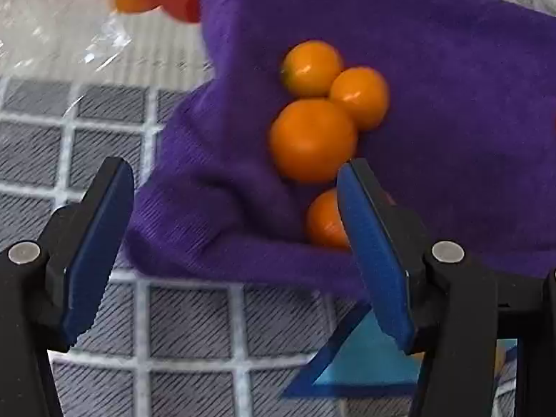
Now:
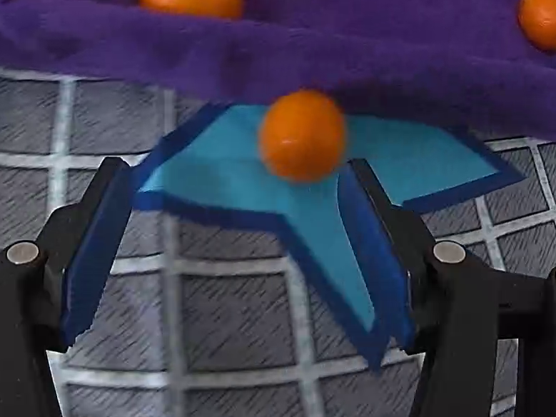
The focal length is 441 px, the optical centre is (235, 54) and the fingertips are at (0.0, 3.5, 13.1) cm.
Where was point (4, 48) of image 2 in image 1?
[183, 274]
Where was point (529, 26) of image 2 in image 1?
out of view
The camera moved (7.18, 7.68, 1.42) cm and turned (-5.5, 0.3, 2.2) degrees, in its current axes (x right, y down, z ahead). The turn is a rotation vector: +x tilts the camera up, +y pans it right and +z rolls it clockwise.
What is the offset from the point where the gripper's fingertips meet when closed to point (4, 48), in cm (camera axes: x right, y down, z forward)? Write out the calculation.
Match in image 1: (183, 274)
Lens distortion: too large to triangulate
Estimated depth: about 16.0 cm
Right of the camera: about -9.3 cm
Down from the camera: about -0.3 cm
Offset = (right, down, depth) - fingertips = (-9.3, -0.3, 16.0) - (0.0, 3.5, 13.1) = (-9.3, -3.8, 2.9) cm
Would closing now pinch that exact spot? no
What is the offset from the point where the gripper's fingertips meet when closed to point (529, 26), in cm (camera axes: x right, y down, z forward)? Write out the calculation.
Match in image 1: out of view, so can't triangulate
Estimated depth: about 20.8 cm
Right of the camera: about 16.5 cm
Down from the camera: about -1.6 cm
Offset = (right, down, depth) - fingertips = (16.5, -1.6, 20.8) - (0.0, 3.5, 13.1) = (16.5, -5.1, 7.7) cm
Would closing now pinch that exact spot? no
